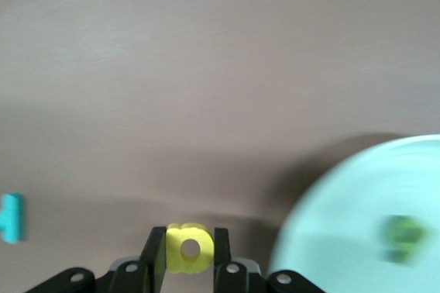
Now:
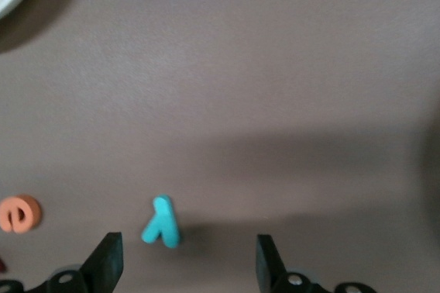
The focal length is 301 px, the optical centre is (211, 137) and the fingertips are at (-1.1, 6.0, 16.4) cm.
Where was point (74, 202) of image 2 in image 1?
out of view
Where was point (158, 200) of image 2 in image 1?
[5, 196]
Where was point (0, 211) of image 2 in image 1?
out of view
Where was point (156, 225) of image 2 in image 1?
out of view
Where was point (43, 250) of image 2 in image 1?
out of view
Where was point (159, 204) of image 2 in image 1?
[5, 200]
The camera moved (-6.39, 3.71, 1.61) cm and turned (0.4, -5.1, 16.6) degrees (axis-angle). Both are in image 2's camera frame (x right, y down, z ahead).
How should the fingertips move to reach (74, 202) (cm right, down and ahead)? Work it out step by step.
Same point in image 1: out of view, so can't triangulate
Estimated depth: about 20.7 cm
Right of the camera = (x - centre x) * depth / focal length = (74 - 211) * 20.7 / 301 = -9.4 cm
Down from the camera = (y - centre y) * depth / focal length = (202 - 137) * 20.7 / 301 = 4.5 cm
Offset = (right, down, depth) - fingertips = (-9.4, 4.5, 20.7) - (-1.1, 6.0, 16.4) = (-8.3, -1.5, 4.3) cm
Between the fingers? no
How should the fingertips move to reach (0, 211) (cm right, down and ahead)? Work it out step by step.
Same point in image 1: out of view, so can't triangulate
Estimated depth: about 20.1 cm
Right of the camera: about -14.3 cm
Down from the camera: about 5.0 cm
Offset = (right, down, depth) - fingertips = (-14.3, 5.0, 20.1) - (-1.1, 6.0, 16.4) = (-13.2, -1.0, 3.7) cm
Between the fingers? no
